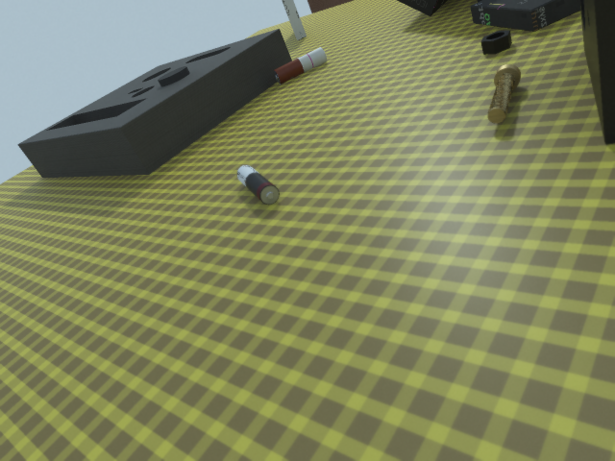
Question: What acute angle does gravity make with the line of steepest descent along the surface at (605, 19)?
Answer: 0 deg

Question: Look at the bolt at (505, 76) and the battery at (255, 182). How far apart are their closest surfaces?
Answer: 104 mm

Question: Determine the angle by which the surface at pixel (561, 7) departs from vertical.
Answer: 0 deg

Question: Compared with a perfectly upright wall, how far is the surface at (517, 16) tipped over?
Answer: 0 deg

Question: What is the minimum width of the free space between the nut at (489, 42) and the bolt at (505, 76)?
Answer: 60 mm

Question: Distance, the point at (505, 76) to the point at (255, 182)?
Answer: 136 mm

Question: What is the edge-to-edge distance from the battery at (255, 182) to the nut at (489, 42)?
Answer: 166 mm

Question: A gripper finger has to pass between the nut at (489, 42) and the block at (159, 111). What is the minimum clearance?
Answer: 212 mm

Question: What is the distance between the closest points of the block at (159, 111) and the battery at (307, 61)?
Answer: 6 mm

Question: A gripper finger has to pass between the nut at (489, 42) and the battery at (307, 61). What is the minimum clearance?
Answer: 174 mm

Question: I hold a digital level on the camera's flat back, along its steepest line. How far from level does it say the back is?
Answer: 61 deg

